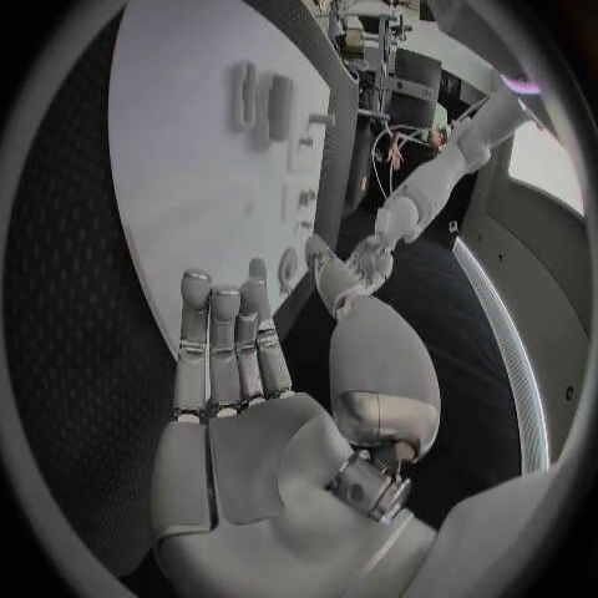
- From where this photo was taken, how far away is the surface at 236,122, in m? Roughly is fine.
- 0.12 m
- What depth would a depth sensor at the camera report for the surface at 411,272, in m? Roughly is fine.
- 1.49 m
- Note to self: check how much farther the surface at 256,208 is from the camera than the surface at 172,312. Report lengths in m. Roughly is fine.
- 0.07 m
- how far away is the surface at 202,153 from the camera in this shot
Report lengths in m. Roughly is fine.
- 0.11 m
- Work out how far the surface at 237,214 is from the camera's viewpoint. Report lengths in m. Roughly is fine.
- 0.17 m
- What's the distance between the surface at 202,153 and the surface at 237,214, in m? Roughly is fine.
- 0.07 m
